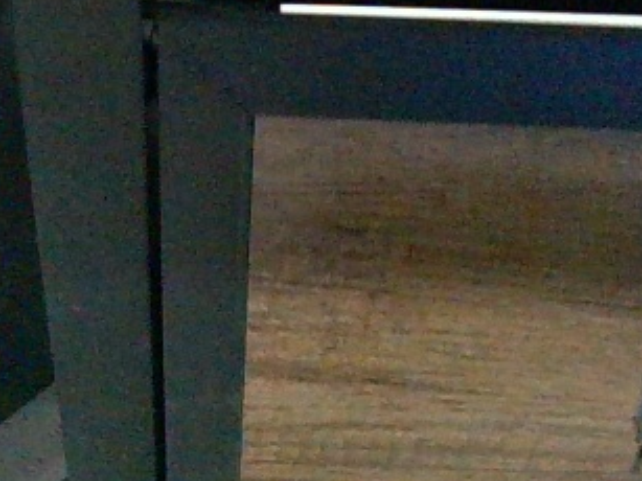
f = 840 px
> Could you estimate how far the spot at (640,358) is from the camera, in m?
Roughly 0.299 m
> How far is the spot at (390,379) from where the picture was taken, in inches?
Roughly 11.9 in
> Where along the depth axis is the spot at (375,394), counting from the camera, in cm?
Roughly 30.6 cm
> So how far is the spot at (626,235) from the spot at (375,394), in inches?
Roughly 4.0 in
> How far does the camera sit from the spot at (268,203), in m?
Roughly 0.256 m
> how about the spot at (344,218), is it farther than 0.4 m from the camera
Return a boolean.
False
